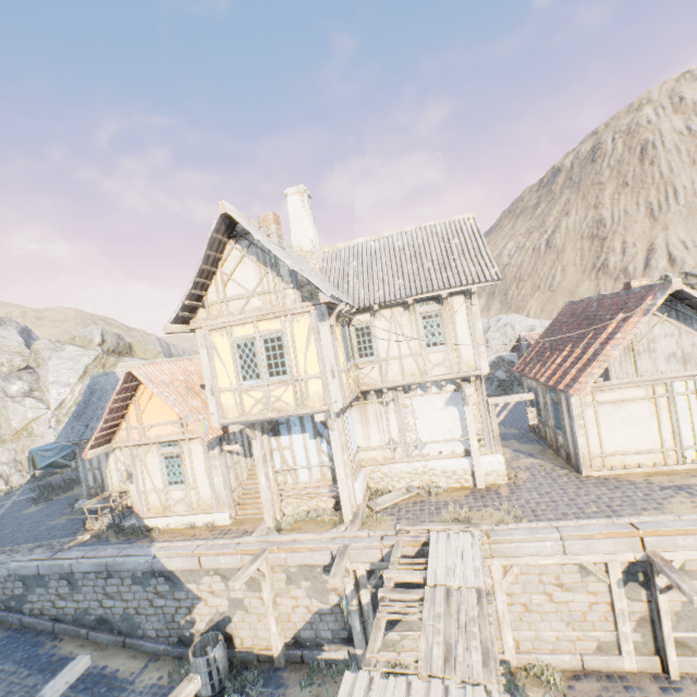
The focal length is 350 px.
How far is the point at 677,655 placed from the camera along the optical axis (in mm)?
8406

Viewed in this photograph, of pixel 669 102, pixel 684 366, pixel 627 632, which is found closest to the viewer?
pixel 627 632

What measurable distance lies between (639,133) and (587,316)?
77.7 meters

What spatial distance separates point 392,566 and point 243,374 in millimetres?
6506

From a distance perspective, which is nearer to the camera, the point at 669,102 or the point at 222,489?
the point at 222,489

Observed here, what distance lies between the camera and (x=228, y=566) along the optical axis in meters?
10.6

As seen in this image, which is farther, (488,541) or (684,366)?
(684,366)

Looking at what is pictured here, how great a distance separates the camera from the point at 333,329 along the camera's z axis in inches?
403

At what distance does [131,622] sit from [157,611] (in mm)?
1141

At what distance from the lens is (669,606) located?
843 cm

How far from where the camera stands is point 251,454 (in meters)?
15.0

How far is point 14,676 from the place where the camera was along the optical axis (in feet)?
34.6

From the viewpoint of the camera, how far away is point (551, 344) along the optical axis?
624 inches

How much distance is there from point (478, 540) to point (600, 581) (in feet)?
10.1

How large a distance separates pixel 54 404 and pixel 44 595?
27.7m

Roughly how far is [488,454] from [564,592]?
4.44 meters

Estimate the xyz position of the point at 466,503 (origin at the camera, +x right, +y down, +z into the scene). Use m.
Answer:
(3.86, 5.07, 11.38)

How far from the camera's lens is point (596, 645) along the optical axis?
8.79 m

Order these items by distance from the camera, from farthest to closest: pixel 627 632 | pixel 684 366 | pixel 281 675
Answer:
1. pixel 684 366
2. pixel 281 675
3. pixel 627 632

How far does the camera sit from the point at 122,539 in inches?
509

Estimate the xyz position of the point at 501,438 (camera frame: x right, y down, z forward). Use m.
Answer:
(7.48, 4.39, 17.05)

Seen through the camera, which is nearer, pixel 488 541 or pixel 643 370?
pixel 488 541

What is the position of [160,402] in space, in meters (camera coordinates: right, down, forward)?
(-7.01, 2.01, 13.01)
